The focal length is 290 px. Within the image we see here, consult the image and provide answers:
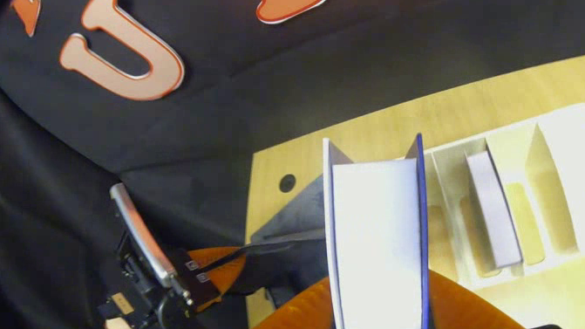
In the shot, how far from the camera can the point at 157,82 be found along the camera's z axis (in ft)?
1.650

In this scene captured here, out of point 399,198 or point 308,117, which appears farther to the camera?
point 308,117

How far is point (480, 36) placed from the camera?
0.382 meters

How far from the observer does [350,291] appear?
0.092 m

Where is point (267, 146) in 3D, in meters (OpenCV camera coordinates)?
(-0.076, -0.060, 0.825)

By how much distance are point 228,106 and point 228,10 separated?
0.899ft

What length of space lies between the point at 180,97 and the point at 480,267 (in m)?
0.704

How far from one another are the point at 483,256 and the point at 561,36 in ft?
1.838

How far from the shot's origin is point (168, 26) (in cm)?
37.4

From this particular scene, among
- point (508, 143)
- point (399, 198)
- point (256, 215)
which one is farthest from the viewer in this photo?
point (256, 215)

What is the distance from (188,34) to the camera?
39.8cm

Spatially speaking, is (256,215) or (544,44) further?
(256,215)

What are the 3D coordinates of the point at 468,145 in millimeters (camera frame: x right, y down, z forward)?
(249, -31, 343)

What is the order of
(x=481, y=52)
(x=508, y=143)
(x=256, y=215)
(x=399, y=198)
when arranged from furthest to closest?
(x=256, y=215) > (x=481, y=52) > (x=508, y=143) > (x=399, y=198)

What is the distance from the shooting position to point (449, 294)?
3.58 inches

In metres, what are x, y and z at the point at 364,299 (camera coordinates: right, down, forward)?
(0.023, 0.057, 0.090)

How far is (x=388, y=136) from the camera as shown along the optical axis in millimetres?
632

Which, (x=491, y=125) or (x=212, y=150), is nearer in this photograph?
(x=491, y=125)

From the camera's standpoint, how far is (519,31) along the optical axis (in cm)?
34.8

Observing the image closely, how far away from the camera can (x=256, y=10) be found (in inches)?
14.26

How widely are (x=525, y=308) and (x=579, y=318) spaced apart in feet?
0.409

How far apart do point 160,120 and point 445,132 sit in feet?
2.214
